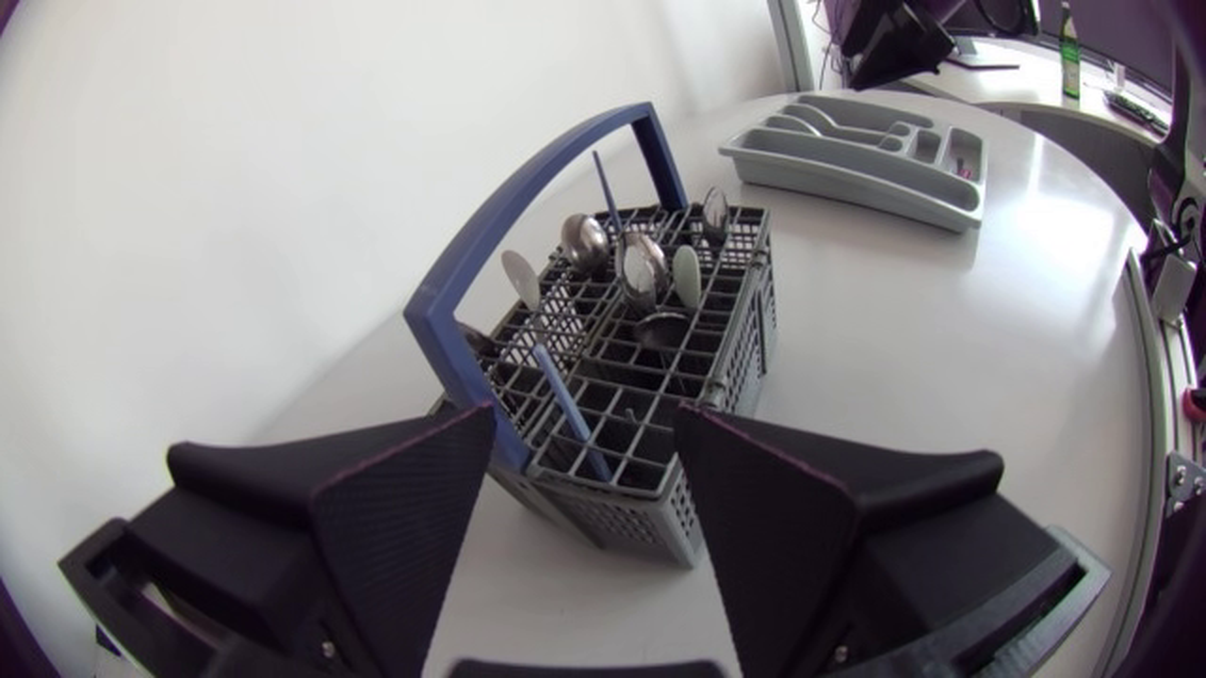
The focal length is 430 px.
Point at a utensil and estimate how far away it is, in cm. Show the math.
Position in the image: (585, 236)
Endpoints: (585, 215), (585, 274)
Size in the image = 274 - 215 = 59 px
True size: about 3.7 cm
Depth = focal length * true size / size in the image = 430 * 3.7 / 59 = 27.0 cm
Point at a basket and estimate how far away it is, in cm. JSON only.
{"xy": [605, 486], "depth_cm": 15.7}
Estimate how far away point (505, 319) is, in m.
0.274
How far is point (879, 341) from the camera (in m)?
0.289
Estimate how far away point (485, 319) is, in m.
0.510
